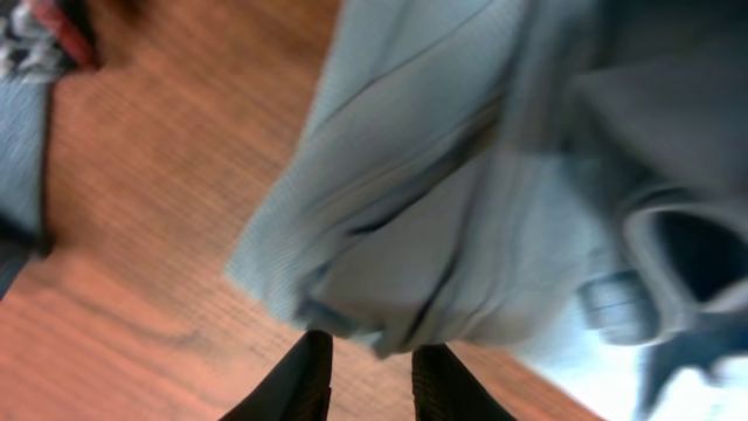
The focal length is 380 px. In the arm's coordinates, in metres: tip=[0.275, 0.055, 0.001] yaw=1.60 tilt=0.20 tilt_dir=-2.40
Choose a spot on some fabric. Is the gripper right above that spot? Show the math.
Fabric: at (516, 176)
Where the gripper would land: (376, 324)
Offset right in the image: about 0.032 m
Offset up in the image: about 0.043 m
Image right, in the arm's axes = (cos(yaw), sin(yaw)) = (cos(1.60), sin(1.60)) = (-0.029, 1.000)
Image up, in the arm's axes = (-sin(yaw), cos(yaw)) = (-1.000, -0.029)
Move = offset right * image right + offset up * image up = 0.032 * (-0.029, 1.000) + 0.043 * (-1.000, -0.029) = (-0.044, 0.031) m
Goal = tip + move = (0.275, 0.055) + (-0.044, 0.031) = (0.231, 0.086) m
Length of the move = sqrt((-0.044)^2 + 0.031^2) = 0.054 m
Lined up (within 0.02 m)? 0.054 >= 0.02, so no
